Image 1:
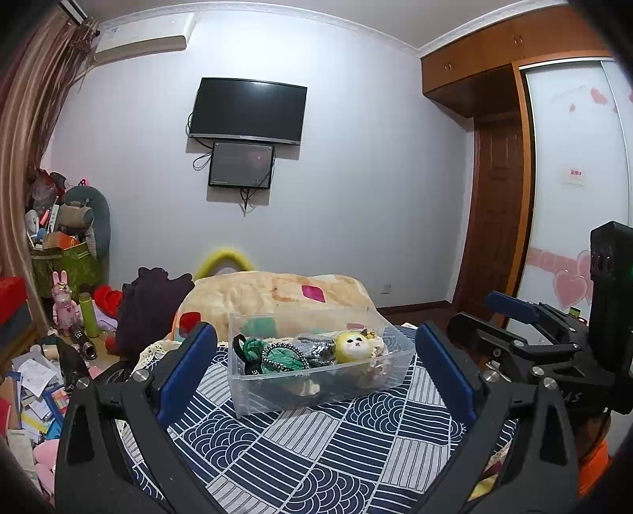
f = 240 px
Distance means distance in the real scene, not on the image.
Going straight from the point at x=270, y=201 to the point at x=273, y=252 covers 0.35 metres.
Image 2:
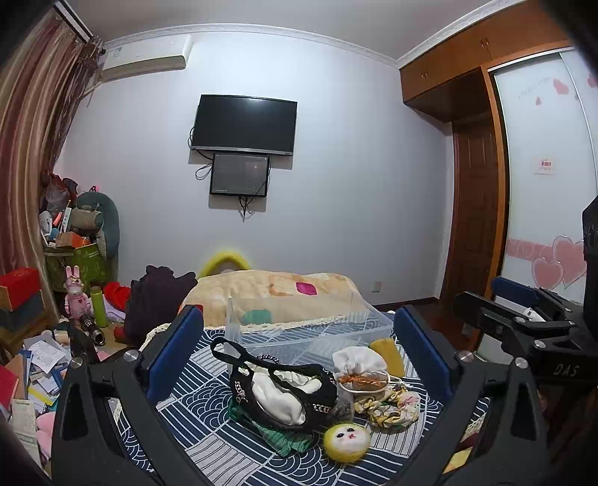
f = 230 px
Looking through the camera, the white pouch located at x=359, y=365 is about 0.25 metres away.
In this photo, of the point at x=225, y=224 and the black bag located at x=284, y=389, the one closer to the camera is the black bag located at x=284, y=389.
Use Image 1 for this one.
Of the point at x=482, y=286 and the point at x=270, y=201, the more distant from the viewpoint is the point at x=482, y=286.
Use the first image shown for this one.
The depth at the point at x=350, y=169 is 1.68 metres.
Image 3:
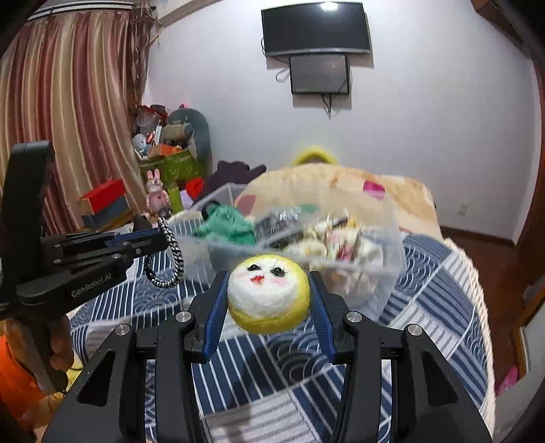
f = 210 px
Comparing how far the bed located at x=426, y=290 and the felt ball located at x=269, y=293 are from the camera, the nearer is the felt ball.
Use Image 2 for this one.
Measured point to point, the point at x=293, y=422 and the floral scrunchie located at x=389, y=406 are 0.12 metres apart.
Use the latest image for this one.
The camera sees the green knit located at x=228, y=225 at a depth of 0.24 metres.
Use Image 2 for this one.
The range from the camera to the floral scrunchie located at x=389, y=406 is 0.21 metres.
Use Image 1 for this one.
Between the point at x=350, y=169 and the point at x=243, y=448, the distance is 1.73 metres.
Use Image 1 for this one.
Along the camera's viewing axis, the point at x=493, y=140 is 1.65 metres out.
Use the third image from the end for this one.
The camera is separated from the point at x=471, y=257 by 2.03 metres.
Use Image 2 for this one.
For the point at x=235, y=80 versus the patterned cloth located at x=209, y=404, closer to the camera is the patterned cloth located at x=209, y=404.
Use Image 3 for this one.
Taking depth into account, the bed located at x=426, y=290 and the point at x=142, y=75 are 2.48 metres apart.
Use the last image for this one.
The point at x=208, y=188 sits 0.83 metres from the camera.
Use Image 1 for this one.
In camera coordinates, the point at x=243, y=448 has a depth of 0.20 metres.
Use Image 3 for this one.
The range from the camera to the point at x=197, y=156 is 1.58 metres.
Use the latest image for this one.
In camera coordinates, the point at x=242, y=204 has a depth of 0.36 metres.
